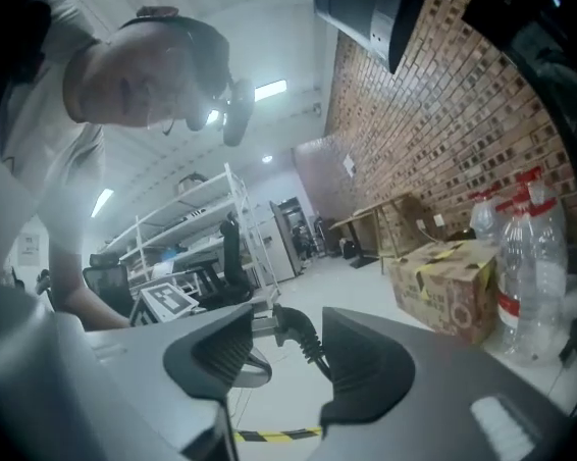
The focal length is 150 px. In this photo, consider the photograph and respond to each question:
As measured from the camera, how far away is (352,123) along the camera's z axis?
1656 millimetres

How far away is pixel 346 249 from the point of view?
10.772ft

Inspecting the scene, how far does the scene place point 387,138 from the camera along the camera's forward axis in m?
1.209

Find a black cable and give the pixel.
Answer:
(300, 325)

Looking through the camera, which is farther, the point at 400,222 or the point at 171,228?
the point at 171,228

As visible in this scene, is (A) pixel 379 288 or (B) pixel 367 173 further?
(B) pixel 367 173

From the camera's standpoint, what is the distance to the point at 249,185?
4.100 m

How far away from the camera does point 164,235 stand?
1983 millimetres

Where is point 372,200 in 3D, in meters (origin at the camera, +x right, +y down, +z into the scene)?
(1.159, -0.419, 1.962)

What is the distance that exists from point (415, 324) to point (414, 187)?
3.736 ft

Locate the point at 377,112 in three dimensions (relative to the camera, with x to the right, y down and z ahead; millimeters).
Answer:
(857, -1142, 1163)

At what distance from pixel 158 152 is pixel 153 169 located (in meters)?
0.512

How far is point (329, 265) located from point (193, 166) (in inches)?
141.34

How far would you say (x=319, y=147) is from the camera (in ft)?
10.348

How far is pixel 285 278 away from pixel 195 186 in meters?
2.501

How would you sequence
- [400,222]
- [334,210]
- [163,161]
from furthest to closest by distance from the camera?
[334,210] > [163,161] > [400,222]

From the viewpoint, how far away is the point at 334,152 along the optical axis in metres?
2.538

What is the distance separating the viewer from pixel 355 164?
2041 mm
